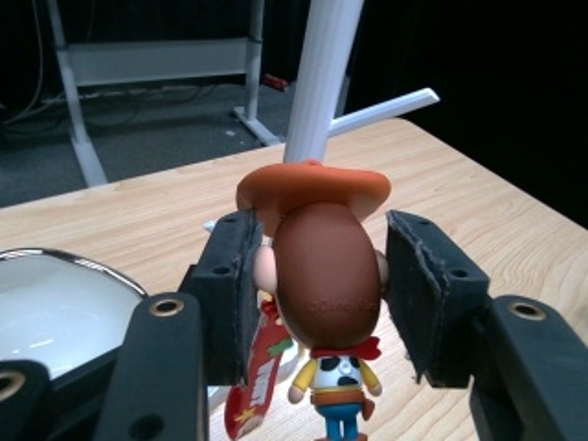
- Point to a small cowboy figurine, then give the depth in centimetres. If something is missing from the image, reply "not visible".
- (326, 276), 9cm
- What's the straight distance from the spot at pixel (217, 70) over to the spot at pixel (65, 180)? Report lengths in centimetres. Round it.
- 77cm
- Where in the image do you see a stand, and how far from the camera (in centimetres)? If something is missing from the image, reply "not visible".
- (320, 83), 17cm
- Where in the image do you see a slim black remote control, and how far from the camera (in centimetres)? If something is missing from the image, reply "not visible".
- not visible
